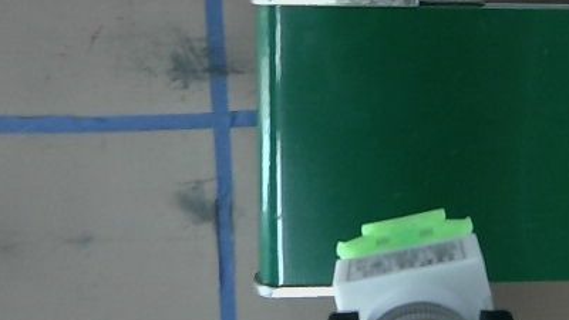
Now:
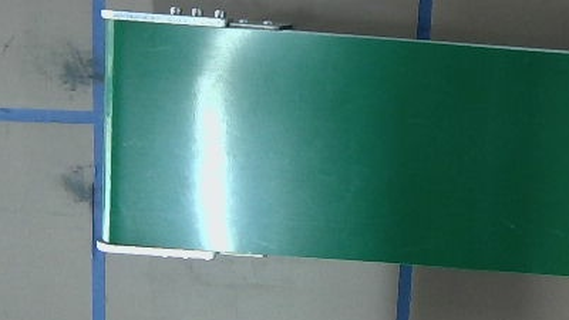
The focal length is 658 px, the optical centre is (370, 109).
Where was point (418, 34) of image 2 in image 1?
out of view
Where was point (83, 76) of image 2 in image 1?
[197, 69]
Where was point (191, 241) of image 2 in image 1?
hidden
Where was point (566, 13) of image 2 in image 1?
out of view
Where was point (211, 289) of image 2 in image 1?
hidden
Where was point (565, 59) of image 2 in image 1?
out of view
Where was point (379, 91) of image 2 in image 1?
out of view
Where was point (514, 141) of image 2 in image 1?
out of view
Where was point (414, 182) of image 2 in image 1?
out of view
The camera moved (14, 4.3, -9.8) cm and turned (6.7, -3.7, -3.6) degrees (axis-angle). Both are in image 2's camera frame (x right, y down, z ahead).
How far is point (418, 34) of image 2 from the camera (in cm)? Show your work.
Match in image 1: out of view, so can't triangulate
Estimated depth ≈ 49.3 cm
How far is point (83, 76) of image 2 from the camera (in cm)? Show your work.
Match in image 1: (197, 69)
Lens distortion: small
Corrected for the turn = (197, 69) rotated by (-6.7, 3.7, 3.6) degrees = (242, 137)
Parallax in x = 242 - 83 = 159 px
Pixels from centre = 242 - 370 = -128 px
Depth = (focal length × move right - pixels from centre × move ahead) / parallax = (658 × 14 - (-128) × (-9.8)) / 159 = (9212 - 1254.4) / 159 = 7957.6 / 159 = 50.0 cm
